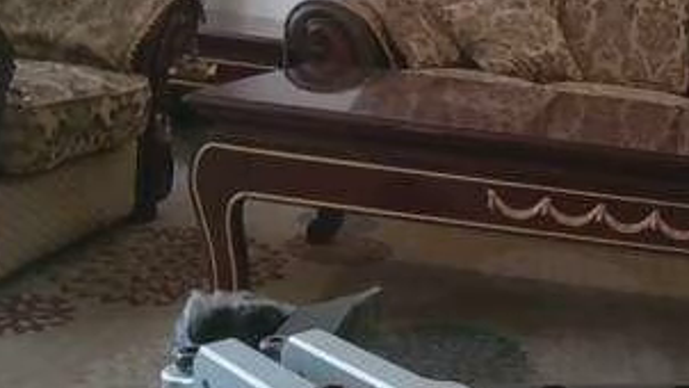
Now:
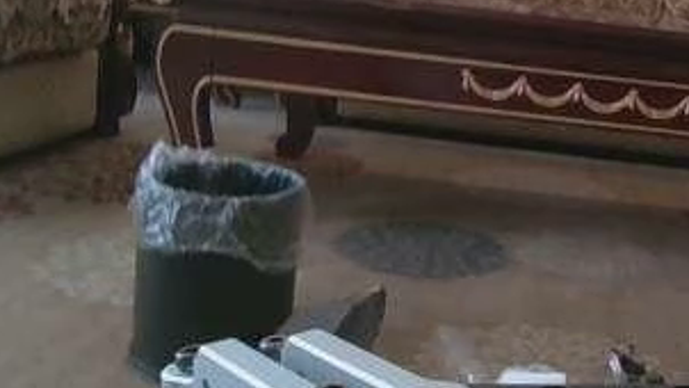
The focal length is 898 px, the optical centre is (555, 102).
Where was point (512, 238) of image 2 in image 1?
[535, 344]
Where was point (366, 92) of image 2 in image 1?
[393, 212]
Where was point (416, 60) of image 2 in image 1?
[443, 179]
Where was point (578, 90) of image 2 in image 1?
[601, 210]
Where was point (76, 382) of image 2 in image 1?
out of view
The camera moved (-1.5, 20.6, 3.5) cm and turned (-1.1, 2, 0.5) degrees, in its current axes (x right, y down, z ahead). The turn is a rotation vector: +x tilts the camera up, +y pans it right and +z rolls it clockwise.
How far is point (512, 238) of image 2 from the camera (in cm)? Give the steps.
Match in image 1: (535, 344)
Lens distortion: small
Corrected for the turn = (535, 344) rotated by (1.1, -2, -0.5) degrees = (506, 326)
Disparity in y = 326 - 238 = 88 px
Pixels from centre = 326 - 102 = 224 px
Depth = (focal length * move down - pixels from centre * move ahead) / disparity = (898 * 20.6 - 224 * 3.5) / 88 = (18498.8 - 784) / 88 = 17714.8 / 88 = 201.3 cm
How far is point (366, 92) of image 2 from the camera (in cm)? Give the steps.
Match in image 1: (393, 212)
Lens distortion: small
Corrected for the turn = (393, 212) rotated by (1.1, -2, -0.5) degrees = (362, 197)
Disparity in y = 197 - 92 = 105 px
Pixels from centre = 197 - 102 = 95 px
Depth = (focal length * move down - pixels from centre * move ahead) / disparity = (898 * 20.6 - 95 * 3.5) / 105 = (18498.8 - 332.5) / 105 = 18166.3 / 105 = 173.0 cm
